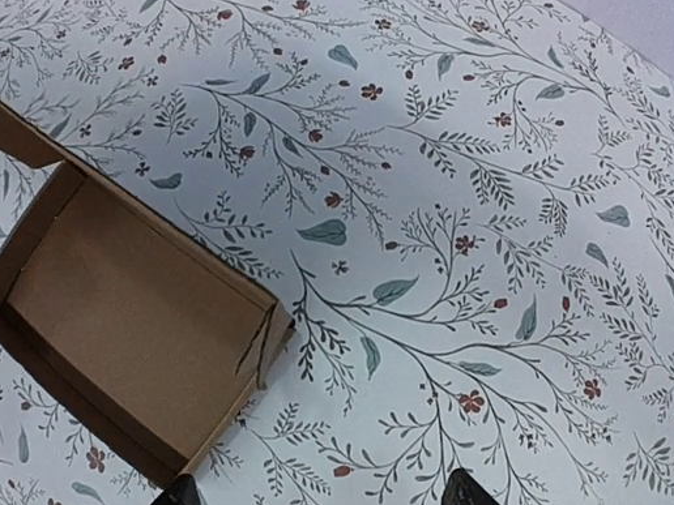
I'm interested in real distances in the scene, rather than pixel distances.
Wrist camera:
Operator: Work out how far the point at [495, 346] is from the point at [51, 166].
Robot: around 39.0 cm
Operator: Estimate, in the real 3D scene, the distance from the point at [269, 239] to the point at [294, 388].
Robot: around 10.3 cm
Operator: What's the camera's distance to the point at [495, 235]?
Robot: around 30.1 cm
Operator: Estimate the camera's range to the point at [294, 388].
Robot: around 27.6 cm
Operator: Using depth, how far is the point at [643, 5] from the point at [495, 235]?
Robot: around 28.5 cm
